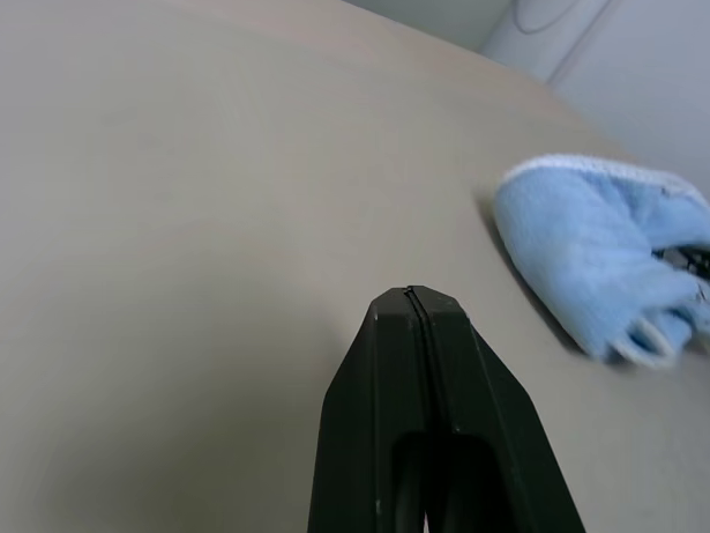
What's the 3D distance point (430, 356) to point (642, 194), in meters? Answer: My estimate is 0.282 m.
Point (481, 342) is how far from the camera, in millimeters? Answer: It's 71 mm away.
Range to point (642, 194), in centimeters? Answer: Around 28.4 cm.
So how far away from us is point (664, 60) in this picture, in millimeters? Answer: Somewhere near 829 mm.
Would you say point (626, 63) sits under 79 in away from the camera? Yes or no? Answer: yes
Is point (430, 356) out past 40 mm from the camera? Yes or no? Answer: yes
